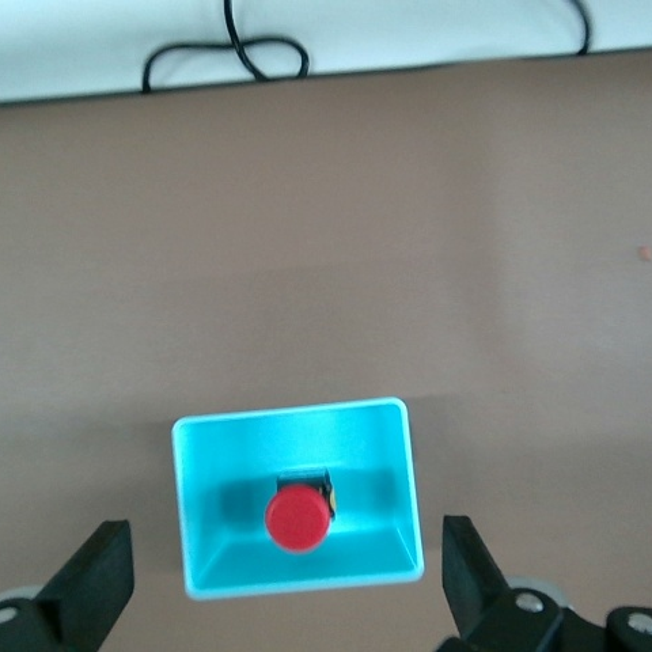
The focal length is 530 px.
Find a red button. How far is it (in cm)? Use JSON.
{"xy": [296, 515], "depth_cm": 30.6}
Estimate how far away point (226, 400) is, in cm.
39.1
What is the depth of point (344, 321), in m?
0.392
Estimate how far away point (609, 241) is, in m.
0.389
